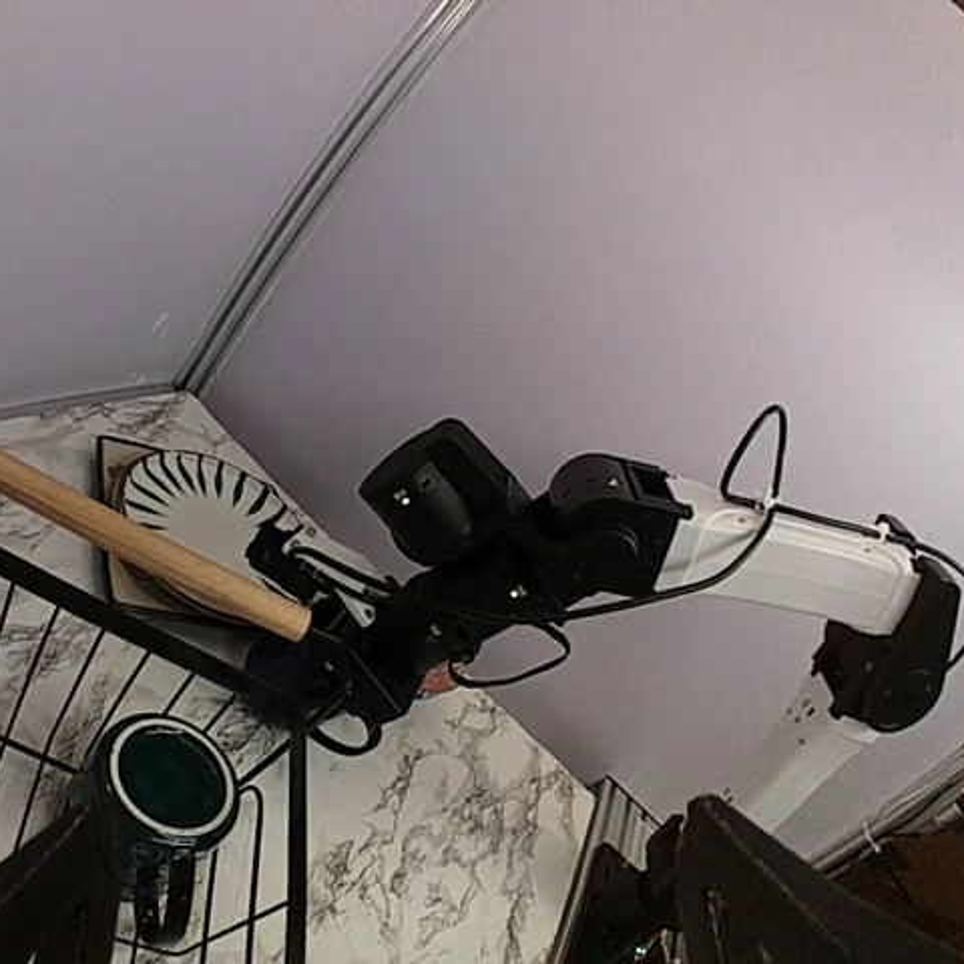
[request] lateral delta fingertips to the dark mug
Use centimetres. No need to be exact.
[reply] 12 to the left
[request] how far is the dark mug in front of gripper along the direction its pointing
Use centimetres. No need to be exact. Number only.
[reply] 16
